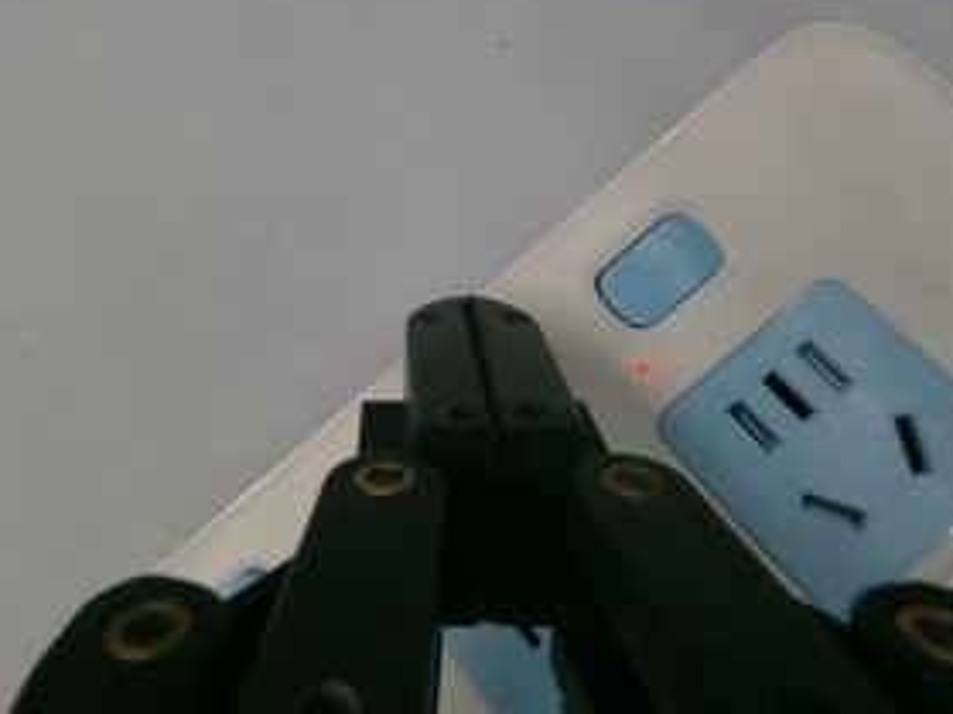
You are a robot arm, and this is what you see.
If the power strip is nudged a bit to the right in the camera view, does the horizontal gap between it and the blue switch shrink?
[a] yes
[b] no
b

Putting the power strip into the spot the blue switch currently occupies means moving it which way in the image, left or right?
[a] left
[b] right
a

